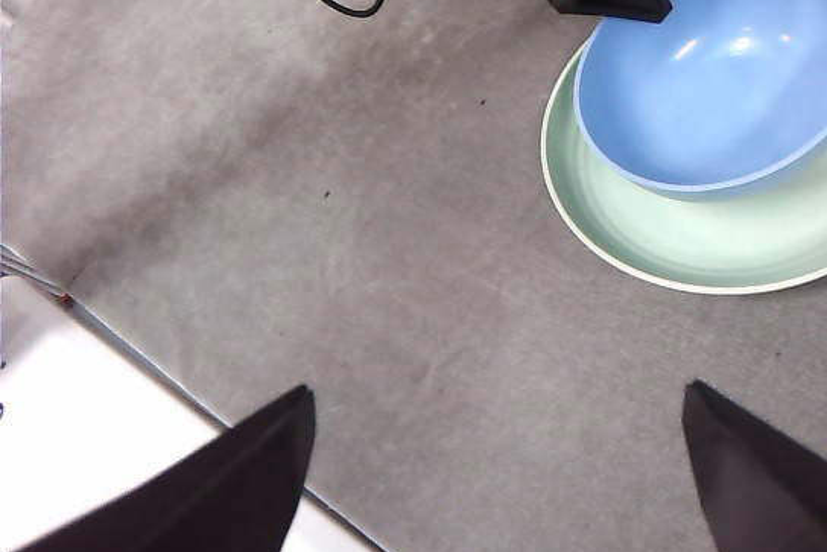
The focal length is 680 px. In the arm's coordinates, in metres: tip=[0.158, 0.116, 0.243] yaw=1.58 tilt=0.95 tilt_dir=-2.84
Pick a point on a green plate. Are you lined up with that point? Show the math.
Green plate: at (782, 236)
Going straight down, the gripper lands at: (684, 546)
Error right in the picture ≈ 0.067 m
Error up in the picture ≈ 0.139 m
Picture right, in the arm's axes = (cos(yaw), sin(yaw)) = (cos(1.58), sin(1.58)) = (-0.009, 1.000)
Picture up, in the arm's axes = (-sin(yaw), cos(yaw)) = (-1.000, -0.009)
Move = error right * picture right + error up * picture up = 0.067 * (-0.009, 1.000) + 0.139 * (-1.000, -0.009) = (-0.140, 0.066) m
New position = tip + move = (0.158, 0.116) + (-0.140, 0.066) = (0.018, 0.182) m
Distance to move = sqrt((-0.140)^2 + 0.066^2) = 0.155 m
Lined up (within 0.02 m)? 0.155 >= 0.02, so no
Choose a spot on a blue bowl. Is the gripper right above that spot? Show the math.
Blue bowl: at (704, 102)
Going straight down, the gripper lands at: (684, 546)
Error right in the picture ≈ 0.043 m
Error up in the picture ≈ 0.225 m
Picture right, in the arm's axes = (cos(yaw), sin(yaw)) = (cos(1.58), sin(1.58)) = (-0.009, 1.000)
Picture up, in the arm's axes = (-sin(yaw), cos(yaw)) = (-1.000, -0.009)
Move = error right * picture right + error up * picture up = 0.043 * (-0.009, 1.000) + 0.225 * (-1.000, -0.009) = (-0.225, 0.041) m
New position = tip + move = (0.158, 0.116) + (-0.225, 0.041) = (-0.067, 0.157) m
Distance to move = sqrt((-0.225)^2 + 0.041^2) = 0.229 m
Lined up (within 0.02 m)? 0.229 >= 0.02, so no
